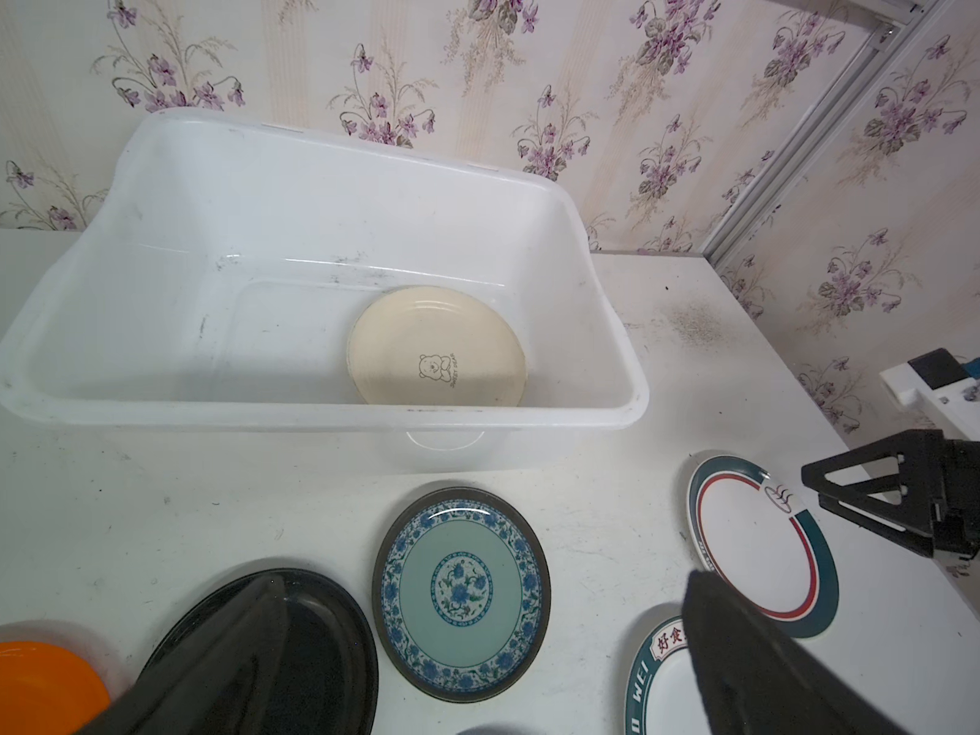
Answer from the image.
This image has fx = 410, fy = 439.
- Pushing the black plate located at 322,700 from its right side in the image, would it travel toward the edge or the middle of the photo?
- the edge
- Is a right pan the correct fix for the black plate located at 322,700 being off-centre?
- no
